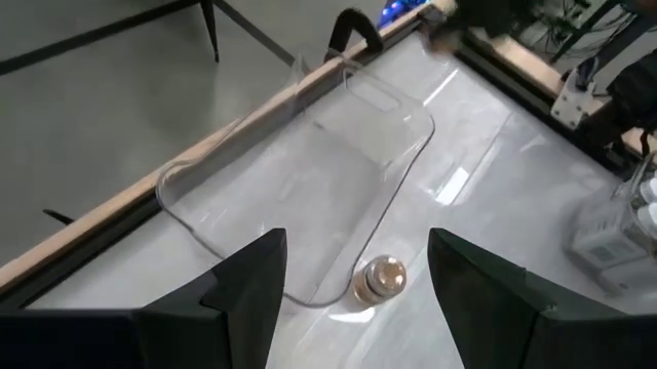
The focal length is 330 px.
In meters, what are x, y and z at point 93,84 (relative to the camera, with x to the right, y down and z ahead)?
(-1.034, -0.450, 1.436)

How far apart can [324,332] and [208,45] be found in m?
1.753

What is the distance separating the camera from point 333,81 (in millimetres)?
501

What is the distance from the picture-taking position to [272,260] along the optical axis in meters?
0.086

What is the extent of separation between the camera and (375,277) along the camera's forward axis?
1.036 feet

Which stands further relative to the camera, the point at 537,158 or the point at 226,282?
the point at 537,158

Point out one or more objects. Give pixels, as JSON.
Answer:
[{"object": "clear bin", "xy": [308, 174]}]

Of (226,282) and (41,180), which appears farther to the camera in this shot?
(41,180)

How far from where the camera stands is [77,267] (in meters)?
0.304

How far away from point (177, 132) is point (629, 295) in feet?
4.878

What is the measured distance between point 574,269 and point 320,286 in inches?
13.99

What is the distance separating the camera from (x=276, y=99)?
447 mm

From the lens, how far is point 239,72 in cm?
166.8

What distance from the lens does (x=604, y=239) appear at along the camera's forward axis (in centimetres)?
40.6

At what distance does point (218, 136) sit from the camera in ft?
1.319

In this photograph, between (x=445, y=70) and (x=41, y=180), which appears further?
(x=41, y=180)

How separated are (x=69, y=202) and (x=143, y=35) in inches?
36.91

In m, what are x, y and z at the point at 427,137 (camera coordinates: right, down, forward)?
(0.147, -0.075, 0.503)
